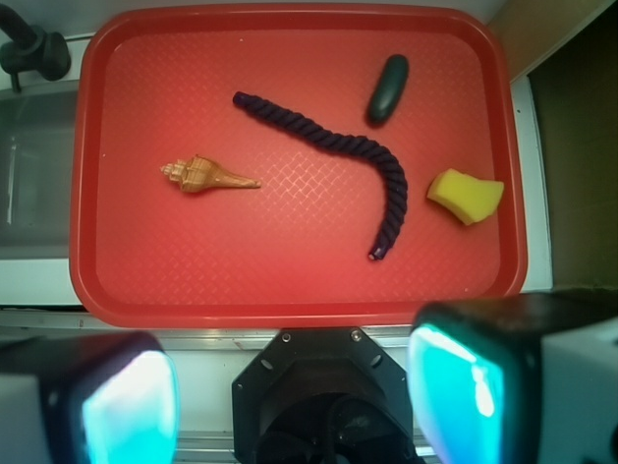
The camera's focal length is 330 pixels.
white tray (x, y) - no white tray in this image
